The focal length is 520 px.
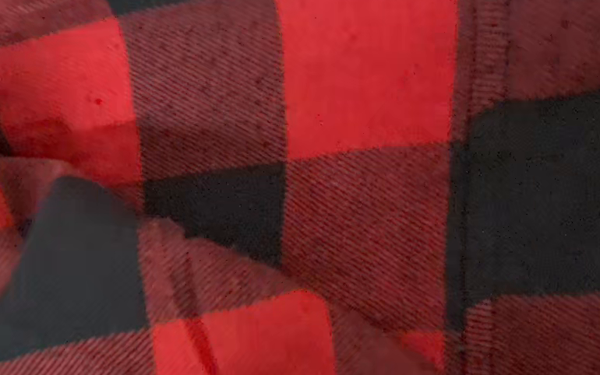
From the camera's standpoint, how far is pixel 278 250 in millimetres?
118

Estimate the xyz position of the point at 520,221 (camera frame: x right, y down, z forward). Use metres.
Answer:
(0.043, 0.007, 0.105)

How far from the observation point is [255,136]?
119 mm

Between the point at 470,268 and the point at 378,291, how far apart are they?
19 millimetres

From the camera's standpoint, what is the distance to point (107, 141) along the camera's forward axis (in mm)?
128

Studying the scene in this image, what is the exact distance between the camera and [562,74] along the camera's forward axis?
102mm

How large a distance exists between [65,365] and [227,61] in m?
0.07

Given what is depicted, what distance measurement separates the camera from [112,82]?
0.415 ft

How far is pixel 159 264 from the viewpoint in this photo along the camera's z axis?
0.10 meters

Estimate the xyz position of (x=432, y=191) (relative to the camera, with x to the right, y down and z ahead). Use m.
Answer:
(0.027, 0.001, 0.110)

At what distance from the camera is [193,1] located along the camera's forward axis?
12.1 cm

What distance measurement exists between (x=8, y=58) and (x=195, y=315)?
0.277 feet

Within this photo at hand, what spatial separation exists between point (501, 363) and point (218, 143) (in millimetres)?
75

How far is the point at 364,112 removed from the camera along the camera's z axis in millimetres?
114

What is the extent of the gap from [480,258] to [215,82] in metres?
0.07

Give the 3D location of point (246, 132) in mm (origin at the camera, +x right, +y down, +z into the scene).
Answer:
(-12, -11, 120)

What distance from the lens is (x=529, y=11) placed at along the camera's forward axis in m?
0.10

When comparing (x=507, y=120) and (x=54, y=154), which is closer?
(x=507, y=120)

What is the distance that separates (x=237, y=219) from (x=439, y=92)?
0.05m
